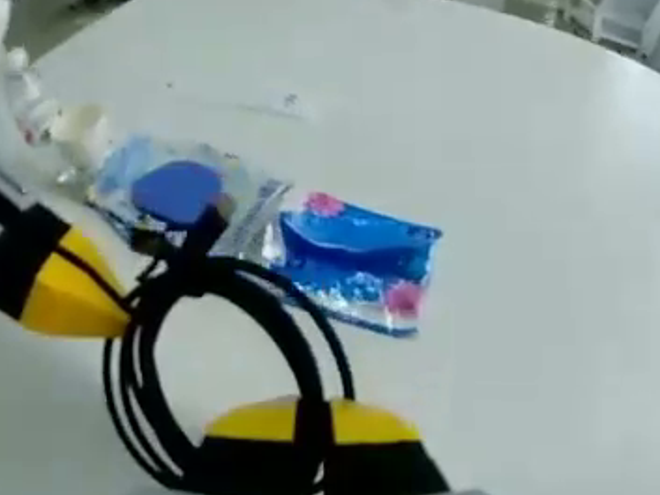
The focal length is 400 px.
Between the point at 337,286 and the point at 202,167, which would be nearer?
the point at 337,286

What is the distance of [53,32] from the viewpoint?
2813mm

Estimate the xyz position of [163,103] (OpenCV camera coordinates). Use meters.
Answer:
(-0.233, -0.201, 0.489)

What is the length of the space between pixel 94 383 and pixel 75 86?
0.559 meters

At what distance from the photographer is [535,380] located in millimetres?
266

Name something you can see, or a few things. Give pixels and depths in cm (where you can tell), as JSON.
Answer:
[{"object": "blue disc", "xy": [184, 189], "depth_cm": 36.5}, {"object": "cable", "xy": [135, 383]}]

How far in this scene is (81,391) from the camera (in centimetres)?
25.5

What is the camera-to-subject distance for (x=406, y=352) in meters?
0.286

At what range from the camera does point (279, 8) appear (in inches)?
27.89

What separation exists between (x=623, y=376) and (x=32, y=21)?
5.716 meters

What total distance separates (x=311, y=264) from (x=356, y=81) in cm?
31.5

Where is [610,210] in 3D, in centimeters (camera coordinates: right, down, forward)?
(32.9, -3.9, 37.2)

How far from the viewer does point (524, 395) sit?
0.261 meters

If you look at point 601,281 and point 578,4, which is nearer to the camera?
point 601,281

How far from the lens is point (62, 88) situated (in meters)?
0.551

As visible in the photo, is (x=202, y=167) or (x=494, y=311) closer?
(x=494, y=311)

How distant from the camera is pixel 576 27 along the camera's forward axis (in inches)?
71.13

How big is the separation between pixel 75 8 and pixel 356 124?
4.902 metres
